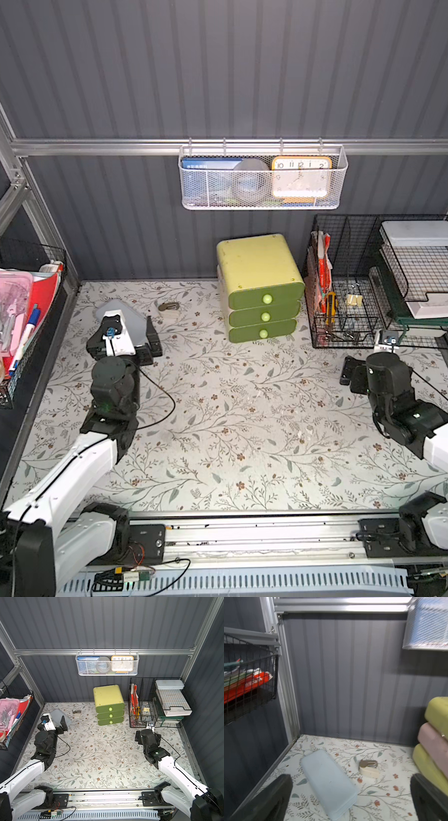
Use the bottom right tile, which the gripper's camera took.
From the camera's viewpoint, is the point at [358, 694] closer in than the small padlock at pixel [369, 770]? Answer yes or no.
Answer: no
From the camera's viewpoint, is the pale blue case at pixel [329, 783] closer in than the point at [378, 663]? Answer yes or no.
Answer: yes
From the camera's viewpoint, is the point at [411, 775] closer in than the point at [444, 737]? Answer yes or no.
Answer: no
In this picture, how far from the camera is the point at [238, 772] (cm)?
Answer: 38.1
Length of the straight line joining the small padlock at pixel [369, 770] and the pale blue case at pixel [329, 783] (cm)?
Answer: 13.0
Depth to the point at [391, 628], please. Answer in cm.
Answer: 38.7
